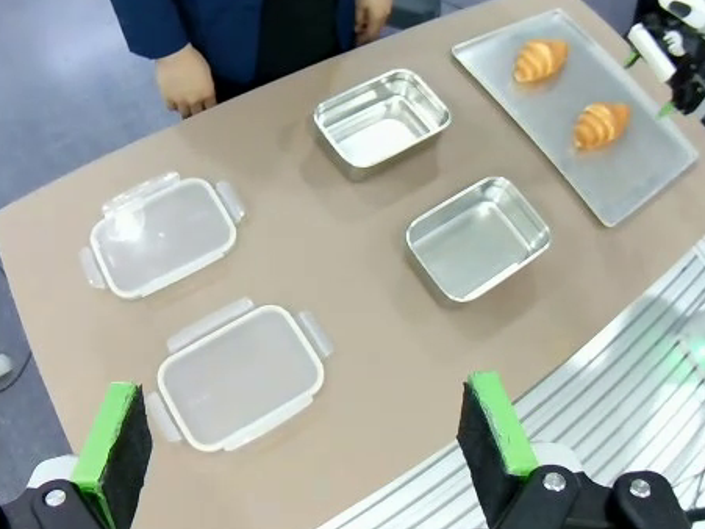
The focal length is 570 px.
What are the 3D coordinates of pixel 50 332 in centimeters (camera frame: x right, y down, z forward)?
(-39.3, 9.4, 66.8)

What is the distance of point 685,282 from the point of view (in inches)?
37.91

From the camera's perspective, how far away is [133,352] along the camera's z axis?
2.212 feet

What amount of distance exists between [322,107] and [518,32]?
18.19 inches

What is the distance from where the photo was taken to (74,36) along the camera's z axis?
1989 mm

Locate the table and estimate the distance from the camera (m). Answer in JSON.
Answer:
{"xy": [321, 274], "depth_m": 0.746}

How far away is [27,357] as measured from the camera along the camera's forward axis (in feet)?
4.936

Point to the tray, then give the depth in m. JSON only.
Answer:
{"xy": [657, 172], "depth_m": 0.884}

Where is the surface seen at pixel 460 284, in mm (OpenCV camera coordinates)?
(146, 27, 760)

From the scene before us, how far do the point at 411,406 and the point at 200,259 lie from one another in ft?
1.081

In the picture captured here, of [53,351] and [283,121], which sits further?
[283,121]

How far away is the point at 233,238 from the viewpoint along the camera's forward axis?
0.742m

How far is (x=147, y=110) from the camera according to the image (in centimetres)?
187.9

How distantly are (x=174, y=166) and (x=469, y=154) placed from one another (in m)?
0.447

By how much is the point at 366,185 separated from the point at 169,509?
50.9 cm

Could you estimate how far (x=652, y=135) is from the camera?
3.020ft

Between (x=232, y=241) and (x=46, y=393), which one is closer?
(x=232, y=241)

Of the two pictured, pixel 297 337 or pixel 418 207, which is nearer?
pixel 297 337

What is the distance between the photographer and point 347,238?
0.772 m
